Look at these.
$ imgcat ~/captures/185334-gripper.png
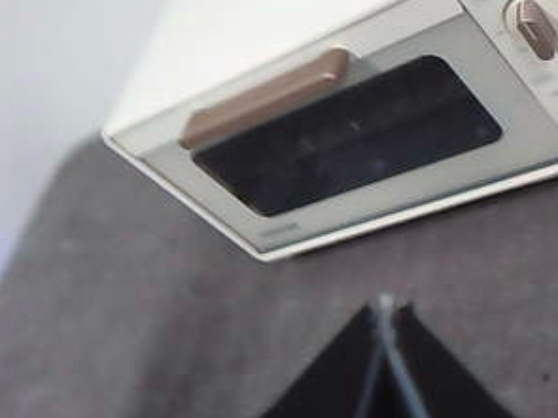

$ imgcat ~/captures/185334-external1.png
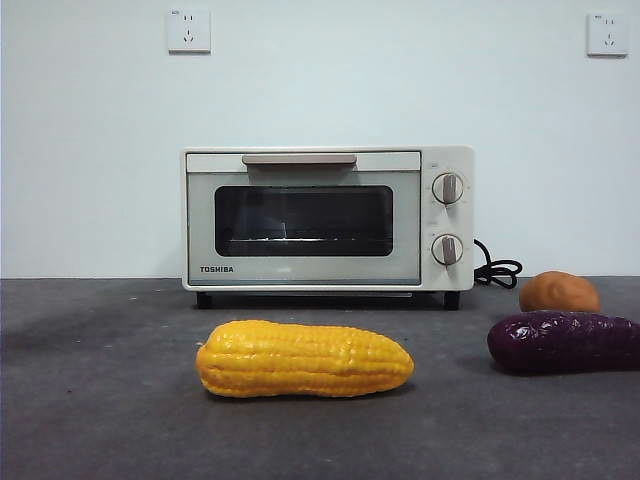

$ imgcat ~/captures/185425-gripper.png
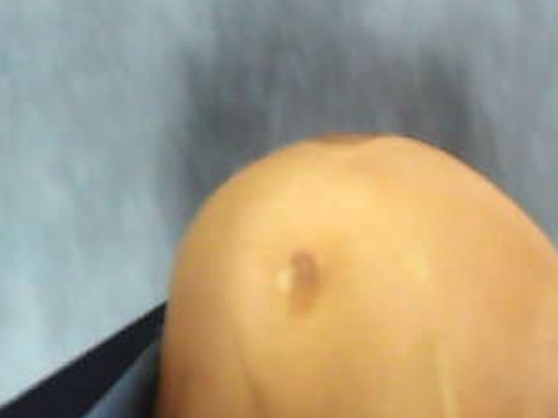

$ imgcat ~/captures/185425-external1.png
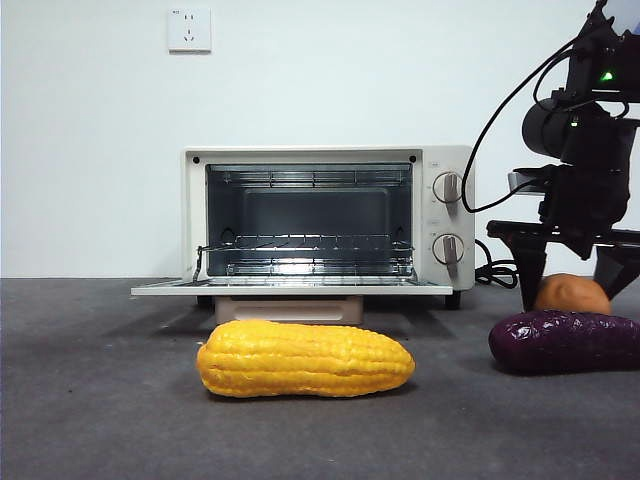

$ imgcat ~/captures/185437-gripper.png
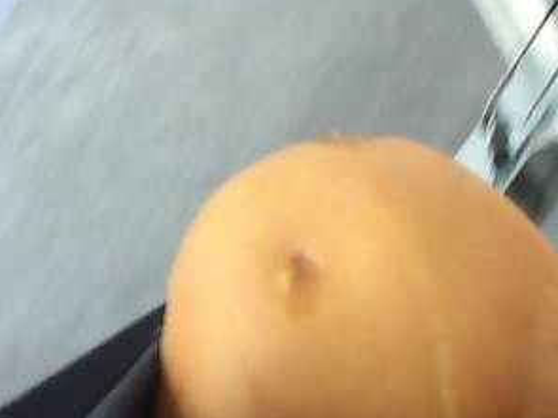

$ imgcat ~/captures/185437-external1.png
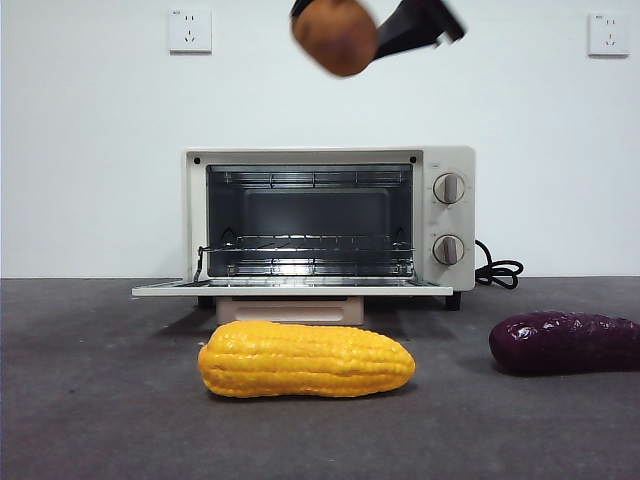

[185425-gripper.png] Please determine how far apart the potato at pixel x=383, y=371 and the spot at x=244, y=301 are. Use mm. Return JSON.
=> {"estimate_mm": 17}
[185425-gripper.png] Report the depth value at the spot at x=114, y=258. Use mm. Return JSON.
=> {"estimate_mm": 157}
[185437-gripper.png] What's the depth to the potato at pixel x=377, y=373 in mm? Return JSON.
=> {"estimate_mm": 88}
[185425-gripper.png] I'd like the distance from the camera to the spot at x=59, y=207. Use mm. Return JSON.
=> {"estimate_mm": 157}
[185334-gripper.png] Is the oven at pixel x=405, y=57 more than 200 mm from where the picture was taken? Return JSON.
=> {"estimate": true}
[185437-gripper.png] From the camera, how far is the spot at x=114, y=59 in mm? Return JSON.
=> {"estimate_mm": 694}
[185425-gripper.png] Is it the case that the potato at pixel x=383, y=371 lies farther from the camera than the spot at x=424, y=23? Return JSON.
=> {"estimate": false}
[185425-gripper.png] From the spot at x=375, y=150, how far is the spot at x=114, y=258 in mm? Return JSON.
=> {"estimate_mm": 69}
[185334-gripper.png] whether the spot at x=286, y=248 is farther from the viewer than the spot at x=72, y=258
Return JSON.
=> {"estimate": false}
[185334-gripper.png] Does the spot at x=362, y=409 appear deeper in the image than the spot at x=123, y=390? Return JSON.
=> {"estimate": false}
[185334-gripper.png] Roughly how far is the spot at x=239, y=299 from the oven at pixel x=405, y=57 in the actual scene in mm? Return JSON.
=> {"estimate_mm": 331}
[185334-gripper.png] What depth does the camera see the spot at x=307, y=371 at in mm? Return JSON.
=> {"estimate_mm": 105}
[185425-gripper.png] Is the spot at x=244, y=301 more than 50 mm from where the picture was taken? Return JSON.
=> {"estimate": true}
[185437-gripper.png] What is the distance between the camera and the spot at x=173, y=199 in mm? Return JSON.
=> {"estimate_mm": 581}
